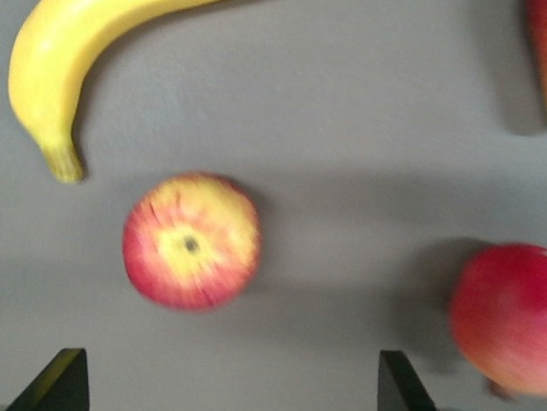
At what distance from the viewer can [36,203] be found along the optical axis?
307 mm

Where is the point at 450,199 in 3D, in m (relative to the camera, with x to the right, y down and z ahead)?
(0.109, -0.004, 0.305)

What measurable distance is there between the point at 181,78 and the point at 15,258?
0.156 metres

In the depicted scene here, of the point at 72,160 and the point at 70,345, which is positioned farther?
the point at 70,345

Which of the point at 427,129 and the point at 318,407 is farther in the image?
the point at 318,407

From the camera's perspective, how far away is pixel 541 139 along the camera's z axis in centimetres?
30.0

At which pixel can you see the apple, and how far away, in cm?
(190,241), 24.5 cm

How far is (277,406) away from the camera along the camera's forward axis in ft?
1.064

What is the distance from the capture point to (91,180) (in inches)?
12.02

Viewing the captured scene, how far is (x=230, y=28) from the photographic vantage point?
292 millimetres

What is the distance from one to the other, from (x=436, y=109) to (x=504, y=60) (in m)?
0.049

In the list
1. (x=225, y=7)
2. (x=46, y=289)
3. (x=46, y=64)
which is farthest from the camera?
(x=46, y=289)

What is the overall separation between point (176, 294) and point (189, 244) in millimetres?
27

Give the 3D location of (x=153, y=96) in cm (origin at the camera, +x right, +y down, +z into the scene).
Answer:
(-7.3, -6.6, 29.8)

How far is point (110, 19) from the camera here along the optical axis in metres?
0.260

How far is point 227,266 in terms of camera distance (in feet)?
0.817

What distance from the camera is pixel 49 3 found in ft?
0.838

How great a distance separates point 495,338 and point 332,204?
11.5cm
